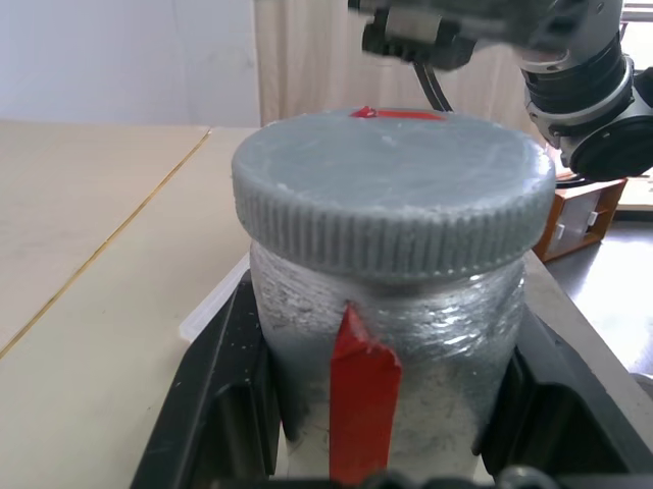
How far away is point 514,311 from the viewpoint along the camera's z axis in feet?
0.199

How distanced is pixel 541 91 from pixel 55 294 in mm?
370

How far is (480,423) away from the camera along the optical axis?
6.4 centimetres

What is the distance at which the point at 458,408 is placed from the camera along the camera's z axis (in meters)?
0.061

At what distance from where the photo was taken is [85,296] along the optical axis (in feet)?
0.938

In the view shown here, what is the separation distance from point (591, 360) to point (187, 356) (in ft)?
0.868

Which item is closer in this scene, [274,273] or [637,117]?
[274,273]

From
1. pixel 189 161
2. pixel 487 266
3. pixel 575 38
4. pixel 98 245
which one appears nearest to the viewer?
pixel 487 266

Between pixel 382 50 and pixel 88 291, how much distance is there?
0.268 meters

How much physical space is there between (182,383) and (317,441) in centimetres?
2.6

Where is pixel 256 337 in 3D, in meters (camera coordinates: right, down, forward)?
(-0.011, 0.015, 0.065)

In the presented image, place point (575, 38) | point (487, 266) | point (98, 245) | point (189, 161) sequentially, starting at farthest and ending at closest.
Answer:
1. point (189, 161)
2. point (98, 245)
3. point (575, 38)
4. point (487, 266)

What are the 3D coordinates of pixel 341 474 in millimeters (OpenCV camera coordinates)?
(3, 39, 66)

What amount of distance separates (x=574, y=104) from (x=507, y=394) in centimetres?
26.6

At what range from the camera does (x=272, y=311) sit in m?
0.061

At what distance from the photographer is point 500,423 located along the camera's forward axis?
0.212 ft

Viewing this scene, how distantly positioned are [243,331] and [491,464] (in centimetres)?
4.9

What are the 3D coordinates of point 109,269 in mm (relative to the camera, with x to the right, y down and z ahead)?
(-172, 19, 315)

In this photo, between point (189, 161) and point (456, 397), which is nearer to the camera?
point (456, 397)

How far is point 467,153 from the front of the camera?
0.062 metres

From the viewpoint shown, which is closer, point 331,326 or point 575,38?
point 331,326

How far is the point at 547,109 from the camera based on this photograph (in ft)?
0.892

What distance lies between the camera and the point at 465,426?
0.207 feet
